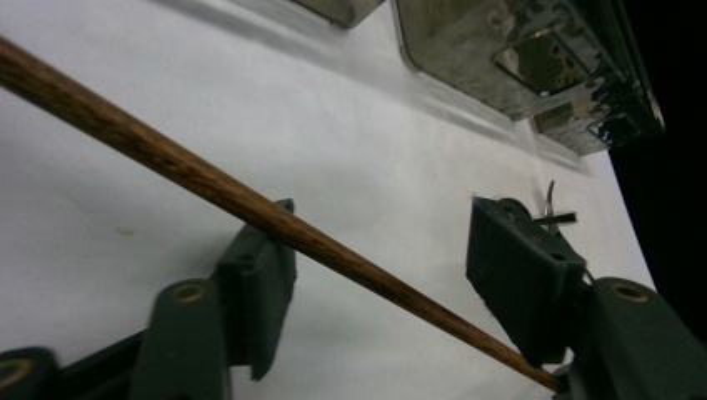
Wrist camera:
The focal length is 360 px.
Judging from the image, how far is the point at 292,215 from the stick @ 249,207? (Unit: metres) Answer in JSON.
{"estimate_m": 0.009}

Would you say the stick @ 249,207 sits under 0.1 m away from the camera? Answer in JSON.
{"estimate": true}

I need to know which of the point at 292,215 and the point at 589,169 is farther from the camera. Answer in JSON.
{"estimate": "point at 589,169"}

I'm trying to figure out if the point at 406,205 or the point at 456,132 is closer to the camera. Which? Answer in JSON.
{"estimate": "point at 406,205"}

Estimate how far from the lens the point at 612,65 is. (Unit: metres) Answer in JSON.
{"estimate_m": 0.217}

